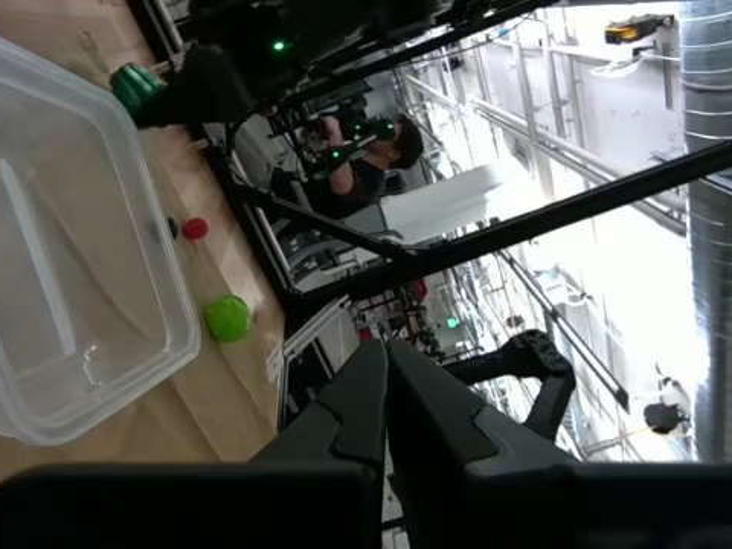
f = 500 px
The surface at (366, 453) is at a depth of 5.9 centimetres.
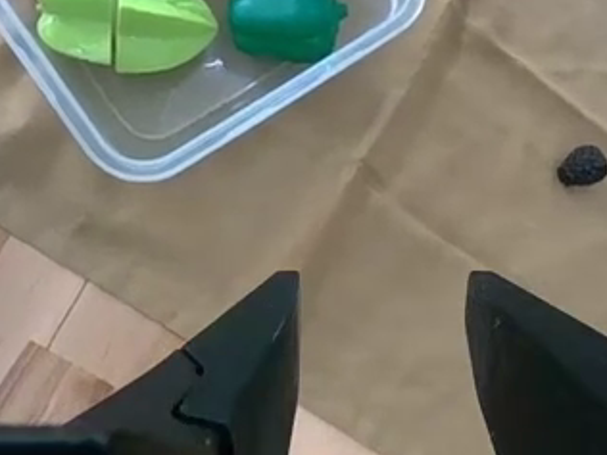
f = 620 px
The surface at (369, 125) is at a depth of 33.4 centimetres.
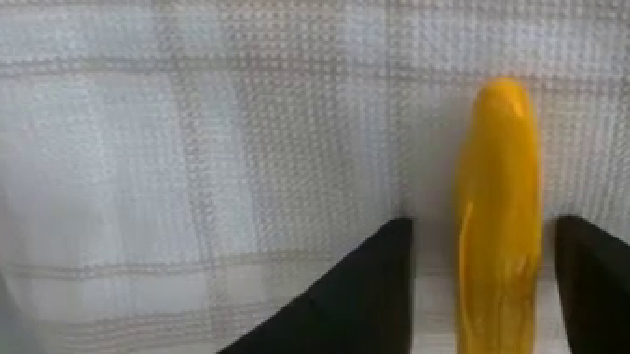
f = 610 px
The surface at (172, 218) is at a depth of 11.7 centimetres.
